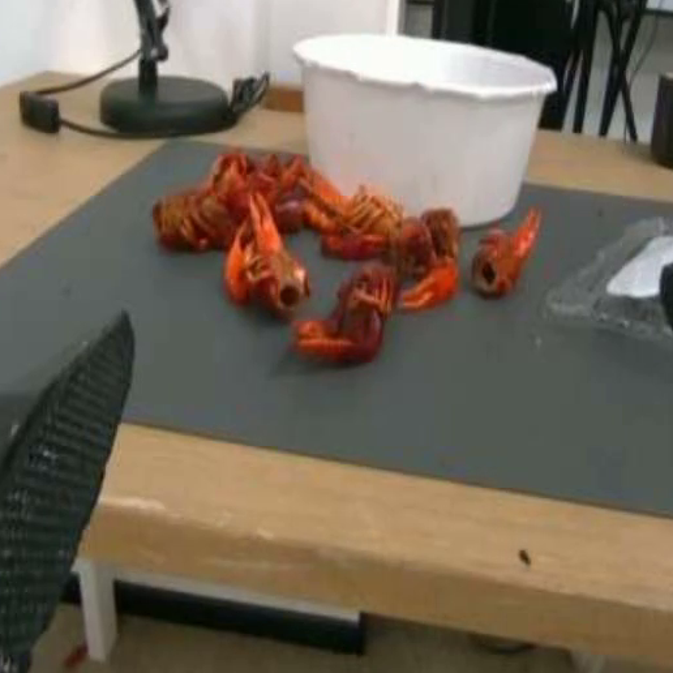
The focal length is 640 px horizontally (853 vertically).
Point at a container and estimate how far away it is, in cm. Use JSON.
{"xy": [425, 121], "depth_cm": 46.7}
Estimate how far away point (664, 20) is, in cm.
247.2
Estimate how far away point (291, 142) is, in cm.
69.3
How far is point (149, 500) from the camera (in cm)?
25.4
